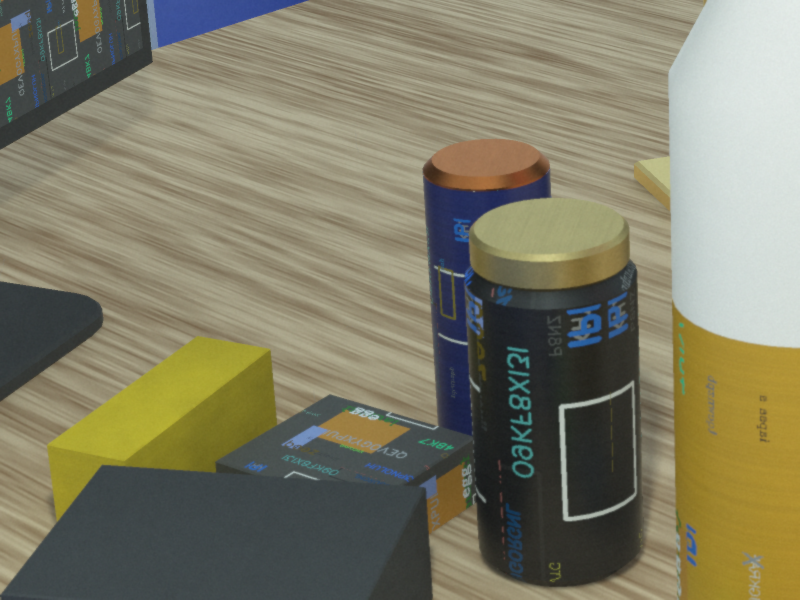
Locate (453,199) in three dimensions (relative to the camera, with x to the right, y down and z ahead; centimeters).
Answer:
(2.2, -4.1, 100.8)

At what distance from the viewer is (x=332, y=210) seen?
1347 mm

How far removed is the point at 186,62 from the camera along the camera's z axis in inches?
63.19

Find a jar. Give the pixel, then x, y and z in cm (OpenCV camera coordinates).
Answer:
[555, 390], at (5.8, 3.4, 92.2)

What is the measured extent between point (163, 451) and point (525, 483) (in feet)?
0.519

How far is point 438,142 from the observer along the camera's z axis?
1437 mm

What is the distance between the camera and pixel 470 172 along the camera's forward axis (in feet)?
3.311

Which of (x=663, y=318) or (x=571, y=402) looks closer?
(x=571, y=402)

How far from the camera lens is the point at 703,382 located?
813mm

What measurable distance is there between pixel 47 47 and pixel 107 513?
41.3 cm

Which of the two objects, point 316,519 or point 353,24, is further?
point 353,24

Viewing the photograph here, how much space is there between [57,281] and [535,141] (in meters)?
0.308

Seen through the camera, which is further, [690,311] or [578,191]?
[578,191]

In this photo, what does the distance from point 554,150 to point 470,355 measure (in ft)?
1.587

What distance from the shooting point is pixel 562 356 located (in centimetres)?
91.7

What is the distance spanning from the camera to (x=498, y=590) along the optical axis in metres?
0.964

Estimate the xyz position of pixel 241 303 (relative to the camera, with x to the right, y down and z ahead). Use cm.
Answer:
(-8.0, 0.2, 123.8)

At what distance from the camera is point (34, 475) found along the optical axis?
1.078 meters
